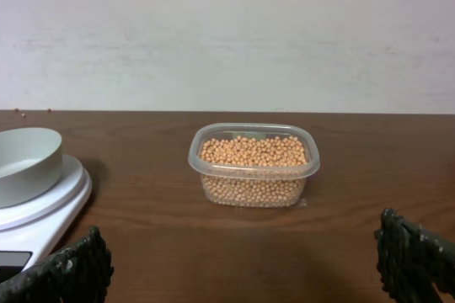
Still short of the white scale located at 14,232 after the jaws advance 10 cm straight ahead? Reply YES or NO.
YES

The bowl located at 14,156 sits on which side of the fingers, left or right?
left

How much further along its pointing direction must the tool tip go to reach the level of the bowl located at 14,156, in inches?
9.8 in

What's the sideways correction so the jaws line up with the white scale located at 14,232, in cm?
23.3 cm left

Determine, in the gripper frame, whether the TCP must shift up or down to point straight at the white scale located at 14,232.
down

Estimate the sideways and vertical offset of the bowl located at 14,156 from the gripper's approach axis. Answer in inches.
11.5 in left, 3.4 in down

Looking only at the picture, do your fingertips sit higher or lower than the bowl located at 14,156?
lower

